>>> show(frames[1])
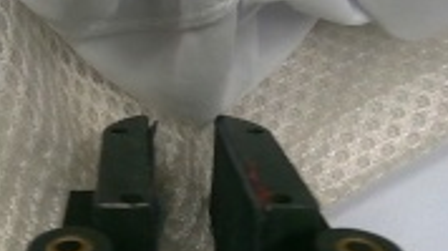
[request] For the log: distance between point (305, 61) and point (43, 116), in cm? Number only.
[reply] 5.2
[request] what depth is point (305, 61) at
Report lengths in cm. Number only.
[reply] 11.1
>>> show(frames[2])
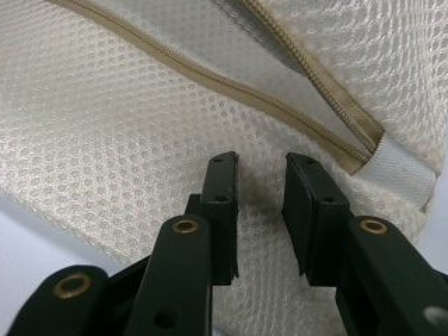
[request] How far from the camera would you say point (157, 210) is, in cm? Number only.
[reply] 10.4
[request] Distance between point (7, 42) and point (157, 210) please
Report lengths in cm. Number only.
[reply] 10.0
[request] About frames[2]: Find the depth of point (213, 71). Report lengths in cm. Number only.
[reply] 11.9
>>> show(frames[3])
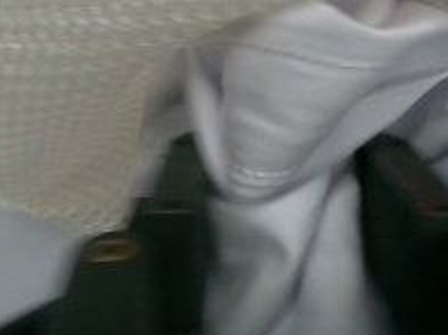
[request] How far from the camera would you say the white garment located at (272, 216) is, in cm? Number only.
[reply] 8.5
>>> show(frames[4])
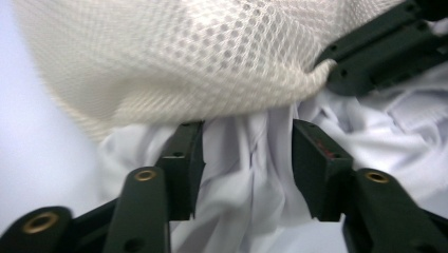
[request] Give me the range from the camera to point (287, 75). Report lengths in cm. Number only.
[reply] 8.4
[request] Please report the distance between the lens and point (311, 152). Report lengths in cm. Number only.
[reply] 7.4
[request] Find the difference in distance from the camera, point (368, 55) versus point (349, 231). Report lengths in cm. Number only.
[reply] 2.4
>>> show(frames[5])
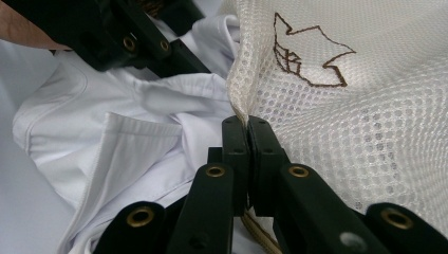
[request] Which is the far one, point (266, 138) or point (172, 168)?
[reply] point (172, 168)
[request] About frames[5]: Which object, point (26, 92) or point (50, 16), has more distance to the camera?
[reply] point (26, 92)
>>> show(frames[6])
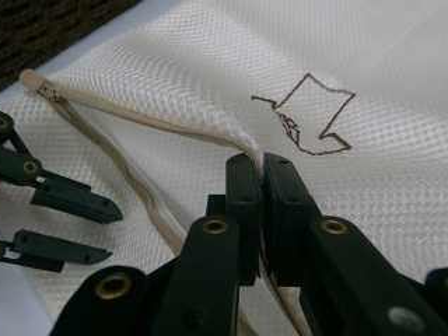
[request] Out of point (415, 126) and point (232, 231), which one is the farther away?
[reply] point (415, 126)
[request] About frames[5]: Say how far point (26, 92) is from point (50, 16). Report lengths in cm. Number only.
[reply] 17.2
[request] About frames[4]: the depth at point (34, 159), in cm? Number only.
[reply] 17.9
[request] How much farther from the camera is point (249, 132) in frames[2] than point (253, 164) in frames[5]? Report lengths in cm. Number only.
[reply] 2.7
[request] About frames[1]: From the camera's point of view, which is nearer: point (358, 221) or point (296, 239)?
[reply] point (296, 239)
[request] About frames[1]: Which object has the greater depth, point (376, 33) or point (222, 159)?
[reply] point (376, 33)
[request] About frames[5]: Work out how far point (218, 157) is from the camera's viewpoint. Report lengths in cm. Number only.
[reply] 8.9
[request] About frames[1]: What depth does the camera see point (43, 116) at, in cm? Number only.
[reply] 8.9
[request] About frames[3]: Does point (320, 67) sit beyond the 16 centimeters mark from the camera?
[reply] no
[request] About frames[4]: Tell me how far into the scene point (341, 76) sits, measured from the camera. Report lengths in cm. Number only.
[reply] 9.8
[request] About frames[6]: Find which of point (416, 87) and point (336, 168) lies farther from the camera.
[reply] point (416, 87)
